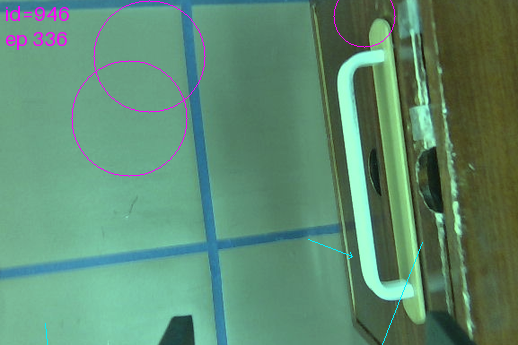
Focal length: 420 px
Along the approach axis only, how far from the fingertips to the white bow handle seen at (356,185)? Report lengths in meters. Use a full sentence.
The along-axis distance from the fingertips to the white bow handle seen at (356,185) works out to 0.127 meters.

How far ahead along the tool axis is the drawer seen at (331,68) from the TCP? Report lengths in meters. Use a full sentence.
In the pointing direction, the distance still to close between the jaws and the drawer seen at (331,68) is 0.248 meters.

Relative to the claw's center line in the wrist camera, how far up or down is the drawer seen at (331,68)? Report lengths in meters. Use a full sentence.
The up/down offset of the drawer seen at (331,68) from the tool axis, in the end effector's frame, is 0.133 meters up.

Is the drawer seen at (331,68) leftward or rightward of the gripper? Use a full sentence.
To reach the drawer seen at (331,68), the hand has to go right.

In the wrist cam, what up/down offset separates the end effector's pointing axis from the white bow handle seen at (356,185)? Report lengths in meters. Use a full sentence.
Viewed through the wrist-mounted camera, the white bow handle seen at (356,185) is displaced vertically from the gripper's boresight by 0.038 meters up.

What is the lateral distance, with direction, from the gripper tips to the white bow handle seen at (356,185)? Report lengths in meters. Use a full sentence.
Seen from the wrist camera, the white bow handle seen at (356,185) is offset from the fingertips by 0.041 meters right.

